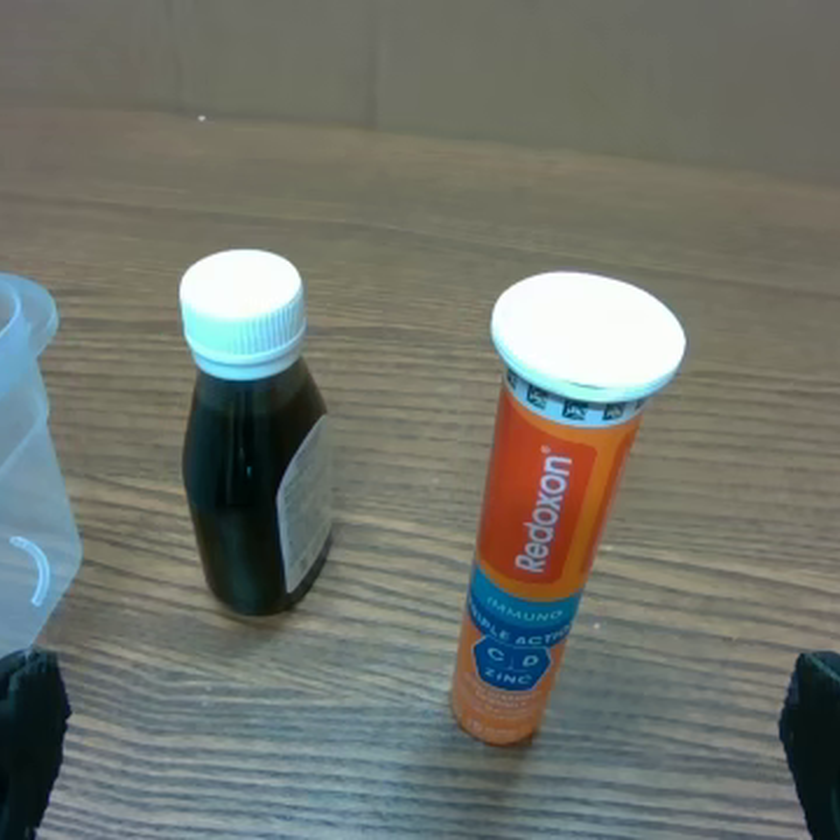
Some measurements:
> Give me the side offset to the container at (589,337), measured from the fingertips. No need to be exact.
Right 30 mm.
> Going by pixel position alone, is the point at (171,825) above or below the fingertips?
Below.
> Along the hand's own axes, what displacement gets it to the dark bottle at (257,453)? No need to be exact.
Left 42 mm, then down 21 mm, then forward 105 mm.
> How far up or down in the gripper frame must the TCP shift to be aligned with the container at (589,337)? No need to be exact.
Up 29 mm.
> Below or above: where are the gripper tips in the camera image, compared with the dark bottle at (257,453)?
Below.
